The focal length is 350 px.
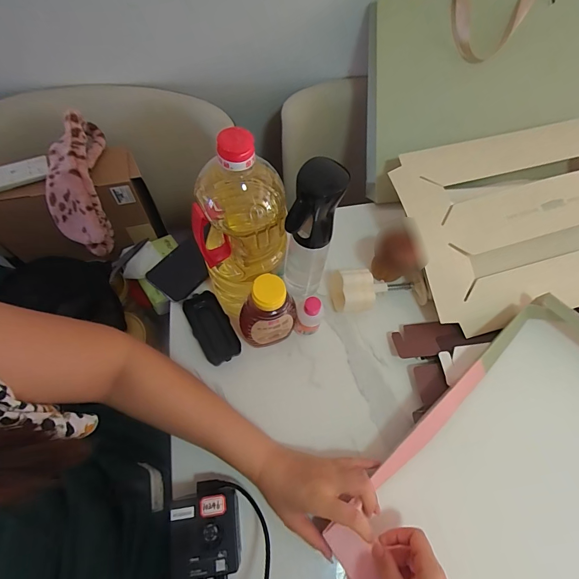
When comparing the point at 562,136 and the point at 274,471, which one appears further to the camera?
the point at 562,136

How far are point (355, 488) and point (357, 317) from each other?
0.249m

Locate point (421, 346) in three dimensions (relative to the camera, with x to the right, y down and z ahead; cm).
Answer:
(19.8, 8.5, 52.5)

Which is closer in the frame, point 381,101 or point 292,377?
point 292,377

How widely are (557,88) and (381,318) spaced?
1.812 ft

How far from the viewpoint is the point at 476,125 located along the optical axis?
661 millimetres

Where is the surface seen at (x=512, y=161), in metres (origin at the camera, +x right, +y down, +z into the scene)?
(0.362, -0.209, 0.571)

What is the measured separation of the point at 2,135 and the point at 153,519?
25.79 inches

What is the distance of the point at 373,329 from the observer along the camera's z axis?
55.2cm

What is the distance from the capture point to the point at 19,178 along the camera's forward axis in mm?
562

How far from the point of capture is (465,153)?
57.3cm

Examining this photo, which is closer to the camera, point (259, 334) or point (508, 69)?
point (259, 334)

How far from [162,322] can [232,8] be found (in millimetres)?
610

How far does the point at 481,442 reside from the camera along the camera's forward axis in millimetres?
547

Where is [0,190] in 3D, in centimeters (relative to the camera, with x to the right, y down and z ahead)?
(-45.7, -15.7, 55.6)

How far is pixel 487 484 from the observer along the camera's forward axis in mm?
527

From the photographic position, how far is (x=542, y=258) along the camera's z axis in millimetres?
525

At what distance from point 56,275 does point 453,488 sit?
0.734 metres

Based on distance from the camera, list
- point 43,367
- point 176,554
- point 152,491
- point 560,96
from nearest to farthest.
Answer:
point 43,367 < point 176,554 < point 152,491 < point 560,96

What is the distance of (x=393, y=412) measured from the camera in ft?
1.633

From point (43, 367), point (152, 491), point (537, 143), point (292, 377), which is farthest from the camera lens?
point (537, 143)

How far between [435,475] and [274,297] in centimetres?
41.3

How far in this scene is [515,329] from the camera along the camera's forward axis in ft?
1.669
